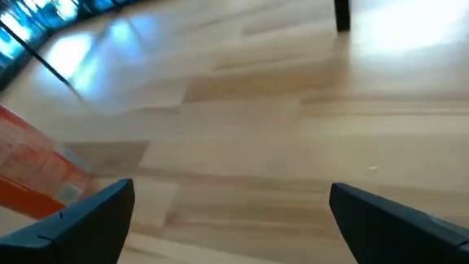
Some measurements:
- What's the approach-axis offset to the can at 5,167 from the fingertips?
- 2.7 inches
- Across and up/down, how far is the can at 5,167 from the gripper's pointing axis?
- left: 6.1 inches, down: 0.9 inches
